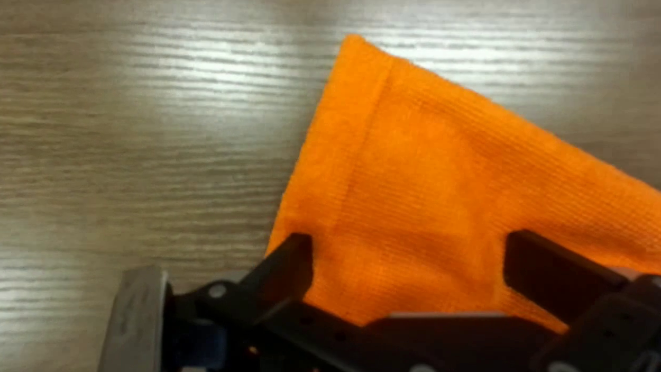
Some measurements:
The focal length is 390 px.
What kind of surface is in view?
a wood-grain tabletop
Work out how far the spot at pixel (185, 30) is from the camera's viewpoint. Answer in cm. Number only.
16.1
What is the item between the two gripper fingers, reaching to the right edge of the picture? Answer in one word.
cloth
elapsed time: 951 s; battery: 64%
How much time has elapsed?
951 s
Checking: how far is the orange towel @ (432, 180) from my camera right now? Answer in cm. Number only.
15.2
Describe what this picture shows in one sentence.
A black robotic gripper is positioned over an orange cloth lying on a wood-grain surface.
